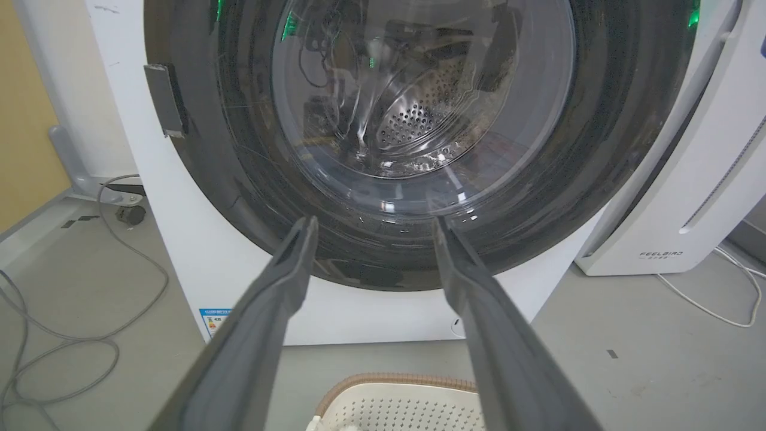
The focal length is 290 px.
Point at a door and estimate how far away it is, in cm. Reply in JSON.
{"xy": [239, 150], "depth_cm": 29.2}
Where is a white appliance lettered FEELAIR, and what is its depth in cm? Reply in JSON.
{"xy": [688, 179], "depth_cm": 59.8}
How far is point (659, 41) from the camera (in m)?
0.244
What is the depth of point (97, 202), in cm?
81.5
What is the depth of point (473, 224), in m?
0.374
